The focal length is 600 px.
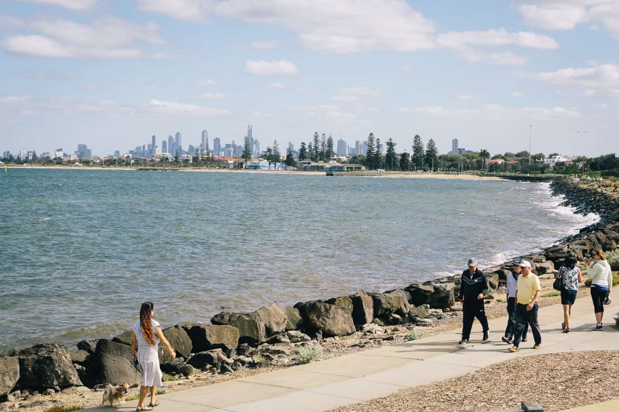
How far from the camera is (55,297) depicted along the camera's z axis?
20297mm

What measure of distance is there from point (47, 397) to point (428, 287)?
37.6 ft

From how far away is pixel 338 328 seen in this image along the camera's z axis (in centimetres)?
1535

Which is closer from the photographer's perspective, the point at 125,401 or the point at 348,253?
the point at 125,401

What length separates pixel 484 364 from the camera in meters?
10.3

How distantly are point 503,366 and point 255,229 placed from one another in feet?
111

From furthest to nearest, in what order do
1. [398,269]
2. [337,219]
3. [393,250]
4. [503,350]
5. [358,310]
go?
[337,219] → [393,250] → [398,269] → [358,310] → [503,350]

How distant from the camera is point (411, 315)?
16.7 metres

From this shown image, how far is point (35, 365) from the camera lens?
11.6 metres

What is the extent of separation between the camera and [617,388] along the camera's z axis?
8234mm

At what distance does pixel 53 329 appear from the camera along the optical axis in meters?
16.4

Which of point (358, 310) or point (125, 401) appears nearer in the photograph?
point (125, 401)

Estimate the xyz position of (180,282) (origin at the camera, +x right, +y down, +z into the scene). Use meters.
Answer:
(-4.93, 2.95, 22.95)

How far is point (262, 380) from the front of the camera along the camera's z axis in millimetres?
10078

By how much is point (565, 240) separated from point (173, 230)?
83.4 ft

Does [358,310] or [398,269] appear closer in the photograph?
[358,310]

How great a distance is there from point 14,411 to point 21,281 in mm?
14450

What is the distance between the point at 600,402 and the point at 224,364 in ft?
23.7

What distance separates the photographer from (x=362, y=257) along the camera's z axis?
29.8 meters

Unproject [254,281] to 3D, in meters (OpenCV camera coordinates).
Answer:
(-2.14, 2.93, 23.31)

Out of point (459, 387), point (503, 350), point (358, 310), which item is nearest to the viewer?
point (459, 387)

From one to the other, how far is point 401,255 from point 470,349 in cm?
1948

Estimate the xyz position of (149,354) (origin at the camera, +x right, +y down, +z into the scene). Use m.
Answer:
(-2.31, 2.15, 8.64)
